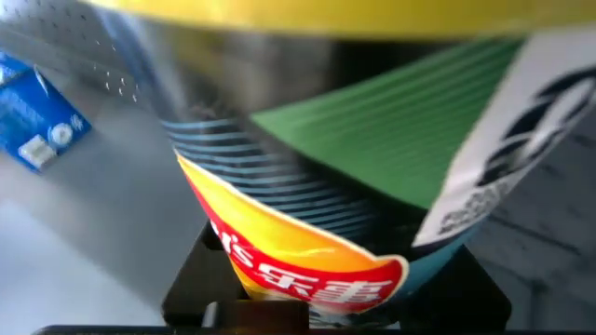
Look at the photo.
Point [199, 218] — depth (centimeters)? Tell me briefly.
The depth of point [199, 218] is 30.6 centimeters.

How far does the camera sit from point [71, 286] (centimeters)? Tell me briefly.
Along the camera's viewing axis, point [71, 286] is 27.8 centimeters out.

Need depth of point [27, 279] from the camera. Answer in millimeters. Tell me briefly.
From where the picture was taken, point [27, 279] is about 288 millimeters away.

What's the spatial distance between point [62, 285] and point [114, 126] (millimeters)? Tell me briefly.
Point [62, 285] and point [114, 126] are 203 millimeters apart.

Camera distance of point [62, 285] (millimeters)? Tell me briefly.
Relative to the camera, point [62, 285] sits at a depth of 280 millimeters.

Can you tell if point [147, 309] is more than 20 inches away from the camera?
No

